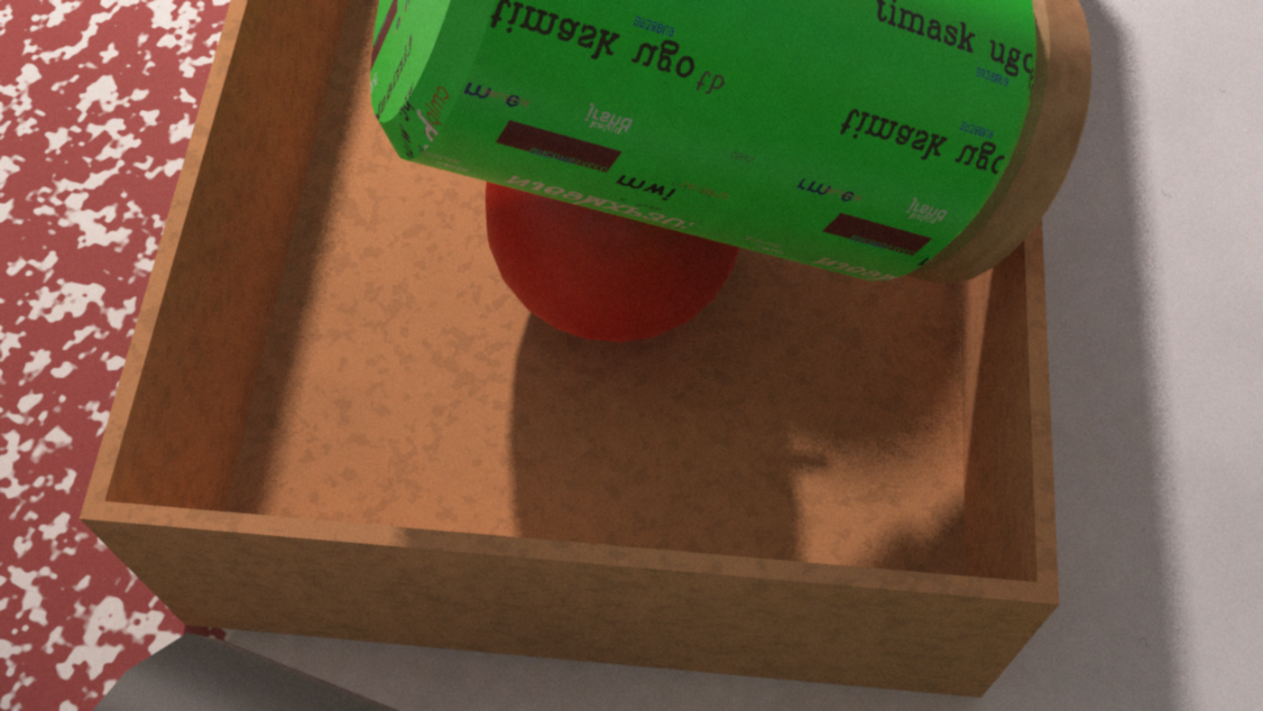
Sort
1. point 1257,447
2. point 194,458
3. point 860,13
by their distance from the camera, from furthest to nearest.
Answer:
1. point 1257,447
2. point 194,458
3. point 860,13

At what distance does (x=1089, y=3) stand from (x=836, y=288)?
0.138 metres

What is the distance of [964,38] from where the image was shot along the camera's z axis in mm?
276

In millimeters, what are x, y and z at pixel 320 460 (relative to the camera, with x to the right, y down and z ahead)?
(-83, 28, 376)

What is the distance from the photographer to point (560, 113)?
10.13 inches

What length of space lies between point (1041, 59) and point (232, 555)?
0.199 m

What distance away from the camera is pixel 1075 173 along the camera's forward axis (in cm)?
42.0

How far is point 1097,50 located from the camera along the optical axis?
44.1 cm

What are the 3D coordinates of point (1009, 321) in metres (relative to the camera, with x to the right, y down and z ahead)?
(0.088, -0.008, 0.329)

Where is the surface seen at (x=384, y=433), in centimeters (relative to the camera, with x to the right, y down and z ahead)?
(-6.6, 2.1, 38.0)

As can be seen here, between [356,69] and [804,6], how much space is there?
212 mm

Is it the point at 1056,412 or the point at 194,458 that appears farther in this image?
the point at 1056,412

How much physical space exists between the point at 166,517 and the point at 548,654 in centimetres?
10.4

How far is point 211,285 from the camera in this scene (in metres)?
0.347

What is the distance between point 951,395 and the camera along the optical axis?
38.3cm

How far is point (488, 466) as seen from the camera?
375 millimetres

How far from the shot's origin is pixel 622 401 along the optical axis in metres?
0.383

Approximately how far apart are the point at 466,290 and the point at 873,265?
13.7 cm

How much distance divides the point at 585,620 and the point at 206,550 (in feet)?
0.279

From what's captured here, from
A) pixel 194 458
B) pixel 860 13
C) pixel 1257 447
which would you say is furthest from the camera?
pixel 1257 447

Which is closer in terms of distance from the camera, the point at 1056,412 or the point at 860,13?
the point at 860,13

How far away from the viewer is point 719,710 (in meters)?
0.348

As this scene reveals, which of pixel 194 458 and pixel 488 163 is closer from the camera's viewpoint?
pixel 488 163
